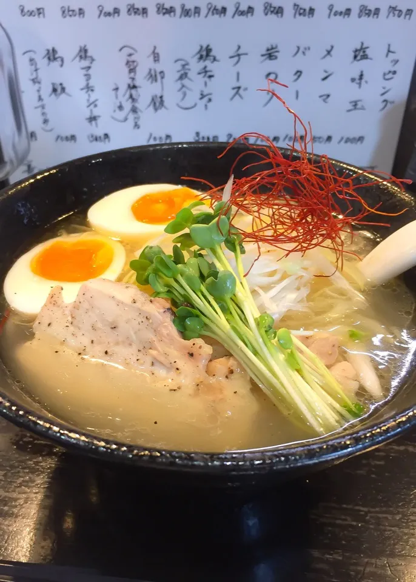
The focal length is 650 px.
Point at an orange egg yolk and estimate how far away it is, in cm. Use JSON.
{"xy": [73, 260], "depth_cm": 30.0}
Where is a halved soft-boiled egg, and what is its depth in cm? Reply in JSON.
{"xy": [62, 268], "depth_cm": 29.5}
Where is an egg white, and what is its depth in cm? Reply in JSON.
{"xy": [39, 287], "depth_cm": 28.4}
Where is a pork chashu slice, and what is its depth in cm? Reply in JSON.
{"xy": [123, 331], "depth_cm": 24.9}
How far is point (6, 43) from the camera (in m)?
0.34
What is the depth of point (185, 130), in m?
0.38
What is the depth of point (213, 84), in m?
0.36
